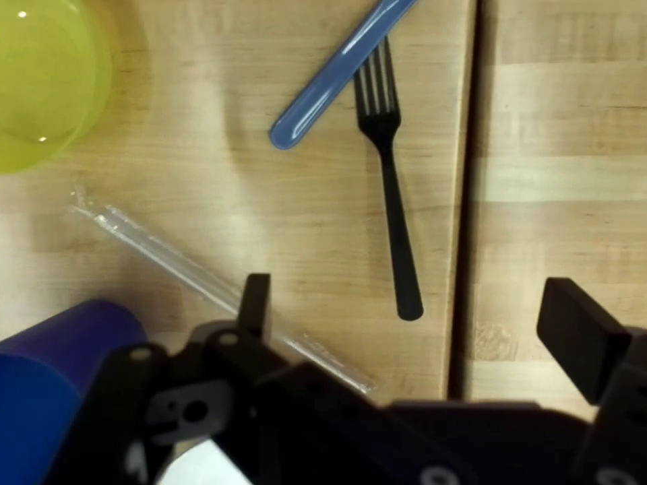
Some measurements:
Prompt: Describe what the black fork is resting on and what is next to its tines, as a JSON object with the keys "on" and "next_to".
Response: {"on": "wooden surface", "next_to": "blue-grey utensil handle"}

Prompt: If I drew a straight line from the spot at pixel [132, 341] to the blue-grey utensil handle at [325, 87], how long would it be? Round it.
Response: Approx. 0.19 m.

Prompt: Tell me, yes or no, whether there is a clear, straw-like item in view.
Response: Yes, there is a clear, straw-like item in view.

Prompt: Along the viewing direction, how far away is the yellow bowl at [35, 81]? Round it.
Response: Approx. 0.29 m.

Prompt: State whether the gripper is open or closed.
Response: The gripper is open.

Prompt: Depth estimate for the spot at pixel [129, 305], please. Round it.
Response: Approx. 0.33 m.

